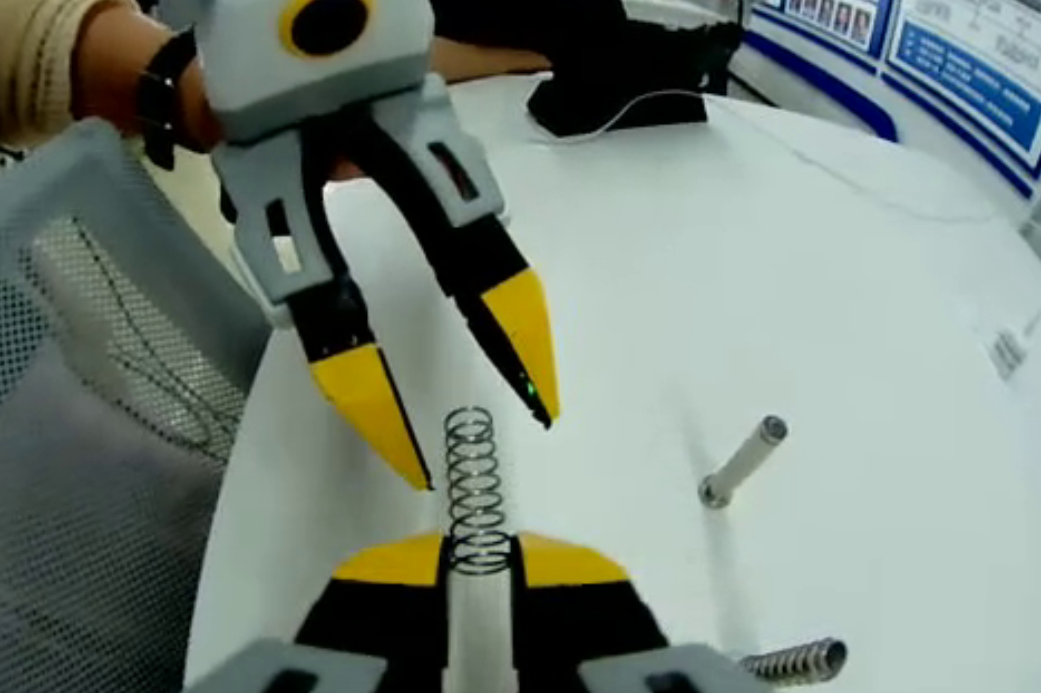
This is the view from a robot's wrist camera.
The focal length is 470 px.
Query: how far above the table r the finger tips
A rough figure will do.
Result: The tips are 5 cm up.
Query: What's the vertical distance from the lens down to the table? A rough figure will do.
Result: It's 19 cm up.
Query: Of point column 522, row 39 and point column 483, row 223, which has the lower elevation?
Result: Point column 522, row 39 is lower.
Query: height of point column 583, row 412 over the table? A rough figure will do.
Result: Its height is 0 cm.
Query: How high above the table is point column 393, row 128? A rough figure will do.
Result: It's 12 cm up.
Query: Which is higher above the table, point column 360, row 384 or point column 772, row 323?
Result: Point column 360, row 384 is higher.
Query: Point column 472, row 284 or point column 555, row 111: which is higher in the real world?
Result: Point column 472, row 284 is higher.
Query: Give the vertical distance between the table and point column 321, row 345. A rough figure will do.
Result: Its height is 9 cm.
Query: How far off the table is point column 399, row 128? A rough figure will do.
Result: Its height is 12 cm.
